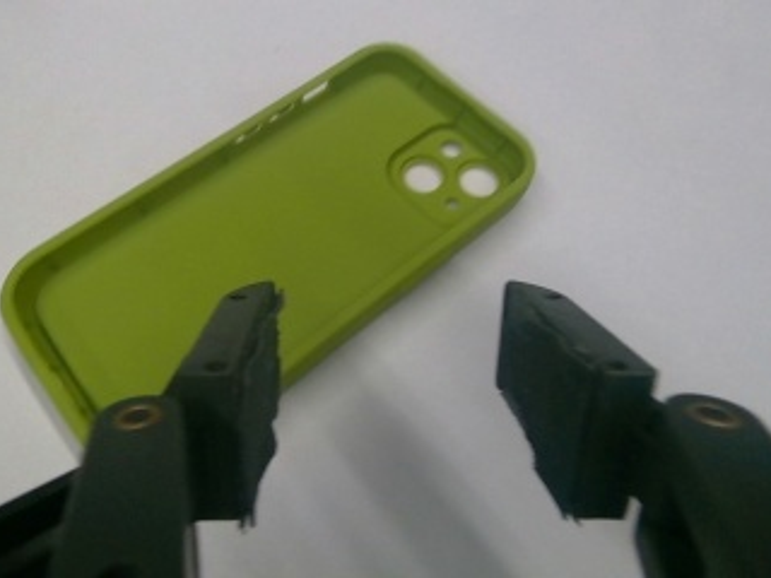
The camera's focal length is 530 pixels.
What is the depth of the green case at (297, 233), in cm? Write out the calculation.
Real size ≈ 15.9 cm
Edges: (46, 387), (490, 116)
Size in pixels = sqrt((490 - 46)^2 + (387 - 116)^2) = 520 px
Distance from the camera = focal length * real size / size in pixels = 530 * 15.9 / 520 = 16.2 cm
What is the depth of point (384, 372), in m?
0.147
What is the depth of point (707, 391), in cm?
14.4
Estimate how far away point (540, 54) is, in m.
0.199
